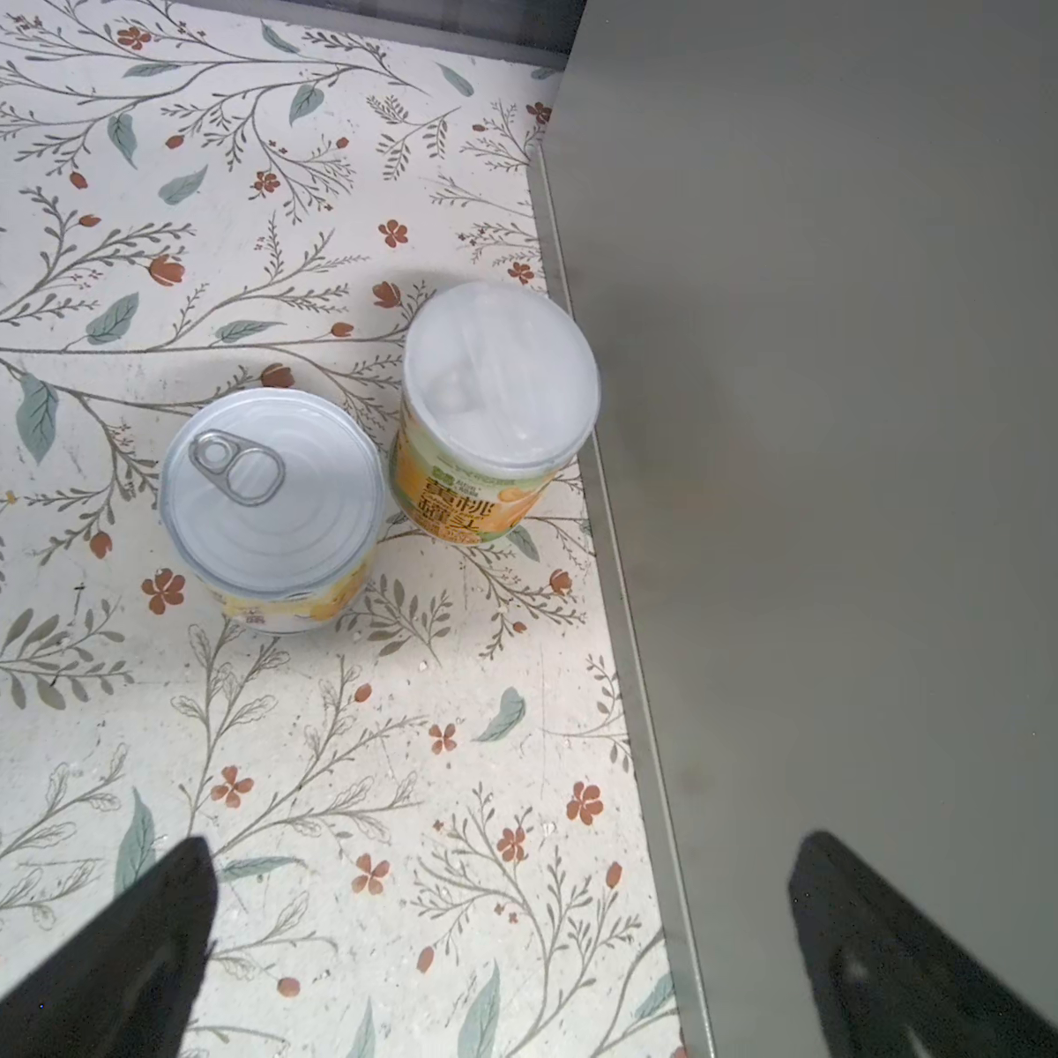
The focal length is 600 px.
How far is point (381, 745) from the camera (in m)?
0.249
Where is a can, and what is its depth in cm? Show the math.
Position in the image: (271, 504)
Edges: (194, 573), (365, 433)
Apparent span = √((365 - 194)² + (573 - 433)²) = 221 px
Actual span ≈ 7.4 cm
Depth = focal length · actual span / apparent span = 600 · 7.4 / 221 = 20.1 cm
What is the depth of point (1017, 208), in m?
0.121
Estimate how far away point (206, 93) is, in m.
0.330
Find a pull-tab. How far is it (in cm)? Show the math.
Position in the image: (218, 450)
Edges: (189, 446), (280, 487)
Apparent span = √((280 - 189)² + (487 - 446)²) = 100 px
Actual span ≈ 3.3 cm
Depth = focal length · actual span / apparent span = 600 · 3.3 / 100 = 19.8 cm
